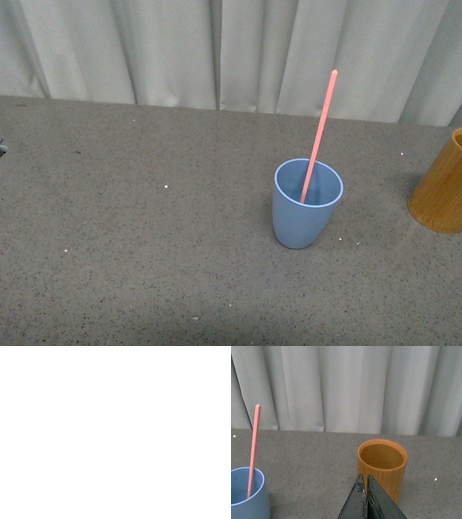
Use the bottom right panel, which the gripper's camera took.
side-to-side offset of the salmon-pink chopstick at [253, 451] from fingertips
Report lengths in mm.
About 132 millimeters to the left, I think.
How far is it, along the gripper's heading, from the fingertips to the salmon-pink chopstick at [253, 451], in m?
Something like 0.164 meters.
